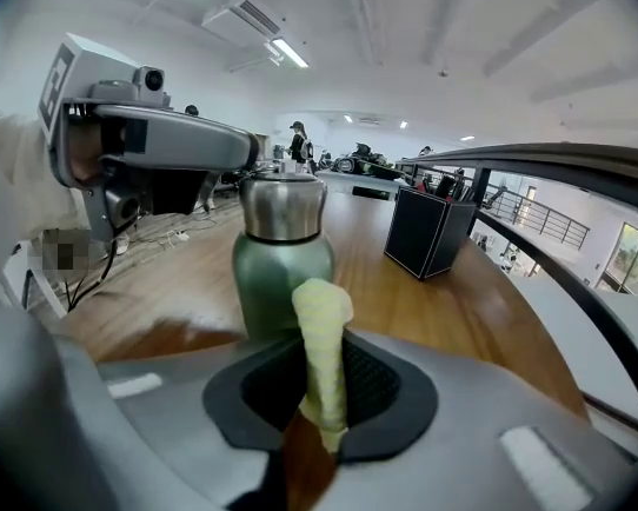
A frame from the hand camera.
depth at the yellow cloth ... 3 inches
